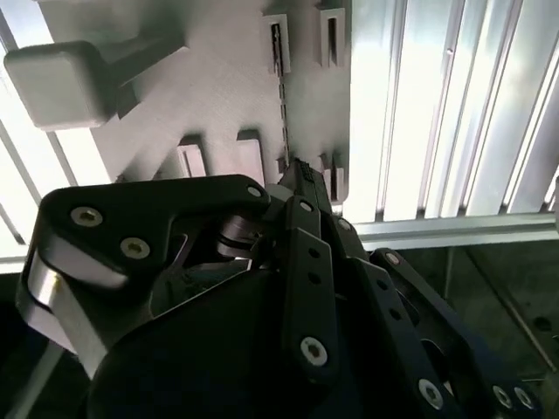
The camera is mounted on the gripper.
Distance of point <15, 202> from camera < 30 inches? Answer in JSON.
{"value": true}
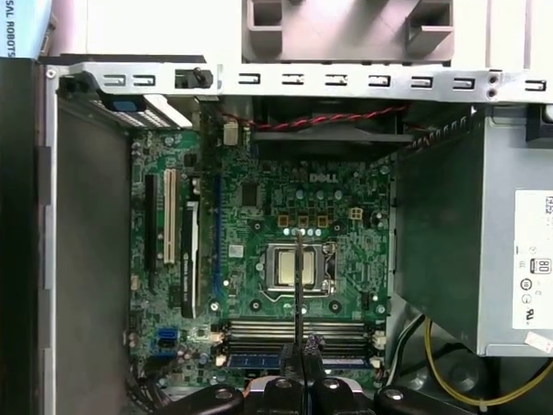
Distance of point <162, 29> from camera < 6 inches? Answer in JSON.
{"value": false}
